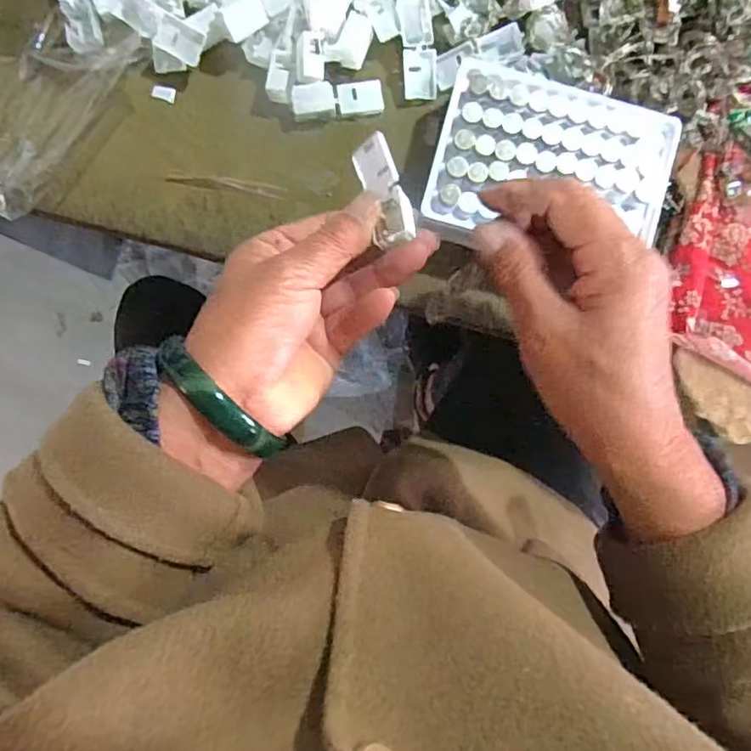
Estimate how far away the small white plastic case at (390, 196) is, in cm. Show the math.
Edges: (370, 136), (398, 245)
Actual size ~ 5.4 cm
Size in pixels = sqrt((398 - 370)**2 + (245 - 136)**2) = 113 px
Focal length ~ 580 px
Distance = focal length * actual size / size in pixels = 580 * 5.4 / 113 = 27.7 cm
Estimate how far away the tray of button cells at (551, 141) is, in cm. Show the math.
Edges: (436, 144), (663, 204)
Actual size ~ 13.2 cm
Size in pixels = sqrt((663 - 436)**2 + (204 - 144)**2) = 235 px
Distance = focal length * actual size / size in pixels = 580 * 13.2 / 235 = 32.6 cm
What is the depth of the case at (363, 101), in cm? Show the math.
Edges: (337, 102), (383, 96)
Actual size ~ 2.8 cm
Size in pixels = sqrt((383 - 337)**2 + (102 - 96)**2) = 46 px
Distance = focal length * actual size / size in pixels = 580 * 2.8 / 46 = 35.3 cm
